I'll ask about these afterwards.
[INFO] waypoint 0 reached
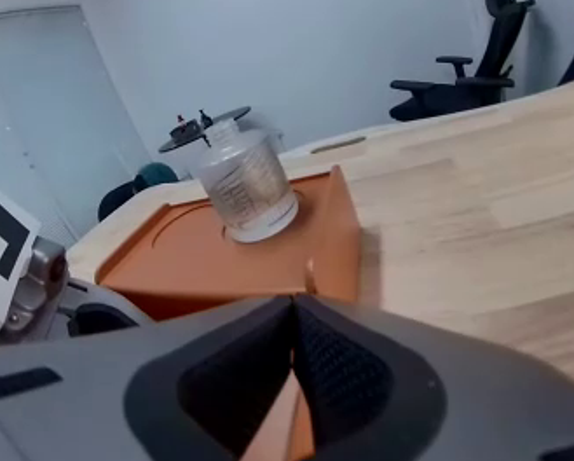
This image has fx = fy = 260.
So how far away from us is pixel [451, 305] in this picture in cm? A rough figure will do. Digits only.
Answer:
18
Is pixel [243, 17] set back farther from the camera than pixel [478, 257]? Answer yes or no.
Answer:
yes
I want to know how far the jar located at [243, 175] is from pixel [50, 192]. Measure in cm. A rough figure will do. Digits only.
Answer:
232
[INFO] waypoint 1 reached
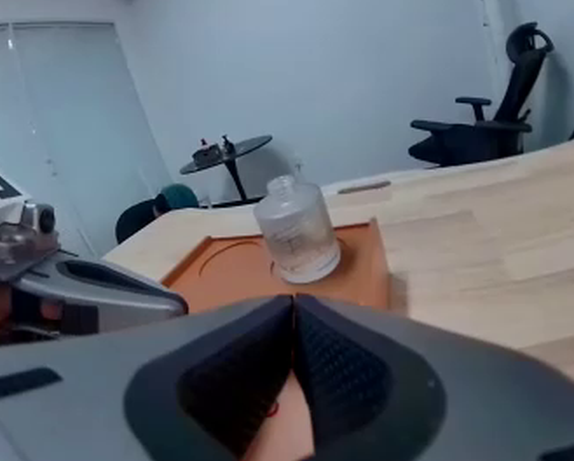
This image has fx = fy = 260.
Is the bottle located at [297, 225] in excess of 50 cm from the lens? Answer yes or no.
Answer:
no
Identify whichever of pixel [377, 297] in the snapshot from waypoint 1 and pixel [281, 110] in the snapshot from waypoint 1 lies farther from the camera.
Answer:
pixel [281, 110] in the snapshot from waypoint 1
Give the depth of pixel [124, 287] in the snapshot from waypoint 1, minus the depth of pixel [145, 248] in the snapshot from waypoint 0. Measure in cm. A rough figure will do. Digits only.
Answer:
-12
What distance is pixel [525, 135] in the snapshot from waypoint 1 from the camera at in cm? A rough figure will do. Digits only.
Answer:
122
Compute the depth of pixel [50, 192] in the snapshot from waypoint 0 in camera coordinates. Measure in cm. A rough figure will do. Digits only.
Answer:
164
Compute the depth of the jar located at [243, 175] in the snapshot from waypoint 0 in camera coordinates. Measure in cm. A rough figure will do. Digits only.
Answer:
19
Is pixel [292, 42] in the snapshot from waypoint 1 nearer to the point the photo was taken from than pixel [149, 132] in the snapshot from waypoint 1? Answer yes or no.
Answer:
yes
